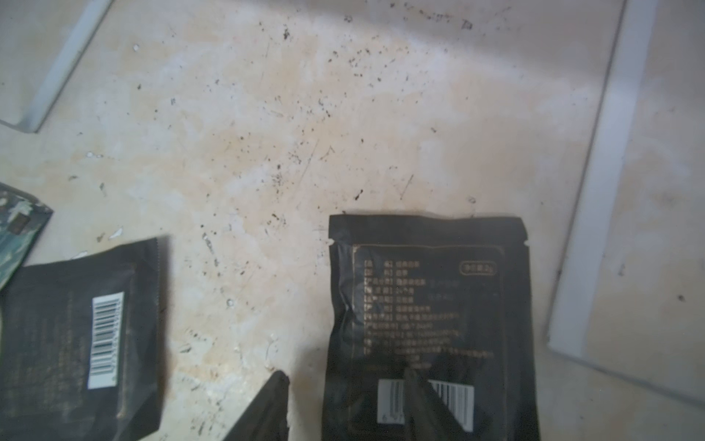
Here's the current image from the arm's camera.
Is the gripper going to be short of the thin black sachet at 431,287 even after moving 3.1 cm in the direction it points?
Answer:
No.
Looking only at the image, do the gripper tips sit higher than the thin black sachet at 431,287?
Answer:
No.
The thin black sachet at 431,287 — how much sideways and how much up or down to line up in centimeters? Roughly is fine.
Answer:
About 3 cm right and 3 cm up.
